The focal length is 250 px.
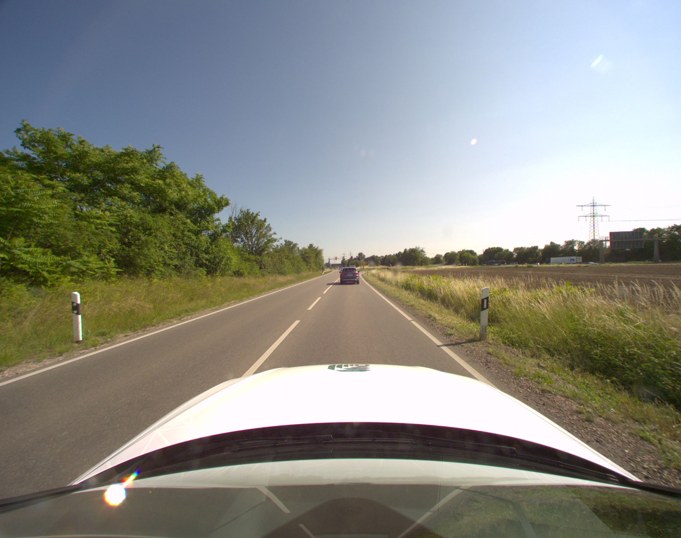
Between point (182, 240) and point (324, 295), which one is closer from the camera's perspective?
point (324, 295)

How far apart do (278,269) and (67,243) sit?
77.0 ft

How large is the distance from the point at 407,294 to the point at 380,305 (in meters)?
4.91

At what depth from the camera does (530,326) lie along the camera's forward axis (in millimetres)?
5639

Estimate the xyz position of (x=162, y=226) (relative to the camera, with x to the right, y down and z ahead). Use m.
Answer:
(-9.53, -2.13, 13.31)

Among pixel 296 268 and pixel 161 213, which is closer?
pixel 161 213

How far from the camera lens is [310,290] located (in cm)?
1771

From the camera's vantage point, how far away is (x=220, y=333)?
607 centimetres

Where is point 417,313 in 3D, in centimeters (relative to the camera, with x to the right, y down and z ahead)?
(233, 148, 827)

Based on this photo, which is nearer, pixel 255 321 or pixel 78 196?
pixel 255 321

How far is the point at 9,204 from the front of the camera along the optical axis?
7.42 metres

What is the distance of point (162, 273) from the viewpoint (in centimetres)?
1344

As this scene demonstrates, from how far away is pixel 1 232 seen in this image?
742 centimetres

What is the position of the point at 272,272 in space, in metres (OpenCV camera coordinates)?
(-8.42, 0.51, 29.68)

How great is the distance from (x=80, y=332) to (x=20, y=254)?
19.8ft

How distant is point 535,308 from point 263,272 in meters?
24.0

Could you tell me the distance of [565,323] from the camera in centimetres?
516

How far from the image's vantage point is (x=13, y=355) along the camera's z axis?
449 cm

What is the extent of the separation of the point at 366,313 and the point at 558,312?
5047 mm

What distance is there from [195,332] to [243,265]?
16.9 metres

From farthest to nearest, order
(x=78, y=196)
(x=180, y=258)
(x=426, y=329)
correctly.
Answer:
1. (x=180, y=258)
2. (x=78, y=196)
3. (x=426, y=329)

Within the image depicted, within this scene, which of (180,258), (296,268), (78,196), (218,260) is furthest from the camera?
(296,268)

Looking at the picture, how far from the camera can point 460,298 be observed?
30.1 feet
